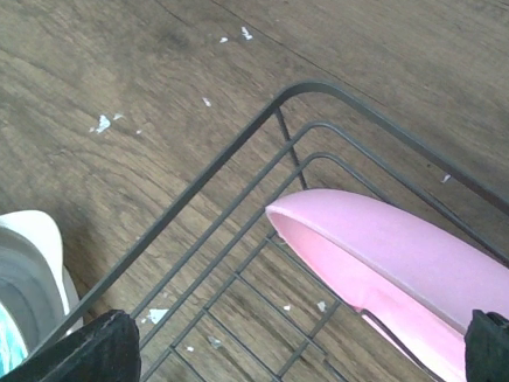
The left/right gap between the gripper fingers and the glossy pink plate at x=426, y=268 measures three centimetres right.
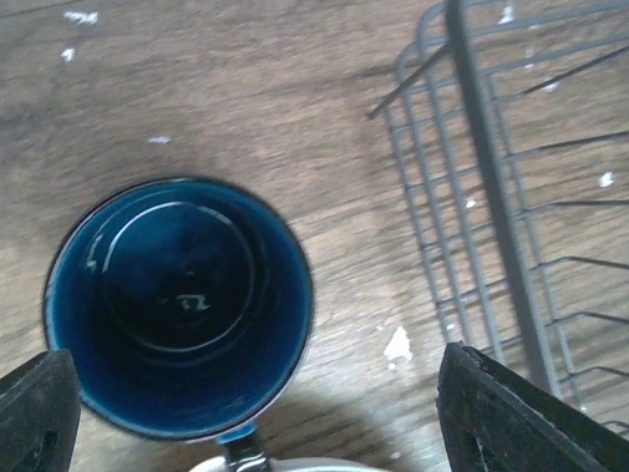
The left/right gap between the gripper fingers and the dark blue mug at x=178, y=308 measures four centimetres left.
